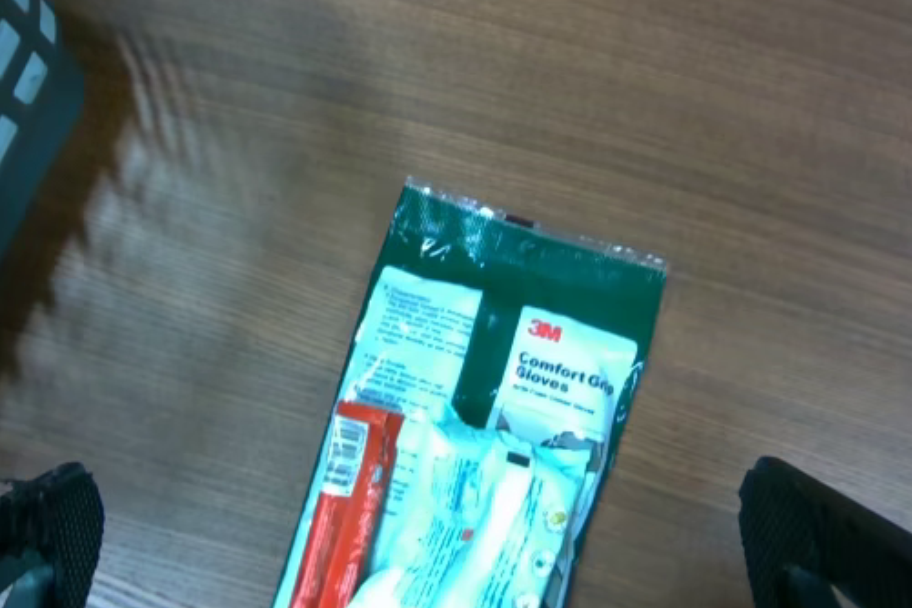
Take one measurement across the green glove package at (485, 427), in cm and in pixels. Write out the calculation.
Physical size ≈ 13.7 cm
Edge pixels: (342, 383), (611, 467)
Size in the image = √((611 − 342)² + (467 − 383)²) = 282 px
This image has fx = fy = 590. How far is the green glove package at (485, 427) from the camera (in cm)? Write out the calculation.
Distance from the camera = focal length × physical size / size in the image = 590 × 13.7 / 282 = 28.7 cm
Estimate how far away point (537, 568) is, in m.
0.250
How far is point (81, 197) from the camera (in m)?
0.304
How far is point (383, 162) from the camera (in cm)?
31.3
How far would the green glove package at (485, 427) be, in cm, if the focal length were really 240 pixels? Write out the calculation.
Distance from the camera = focal length × physical size / size in the image = 240 × 13.7 / 282 = 11.7 cm
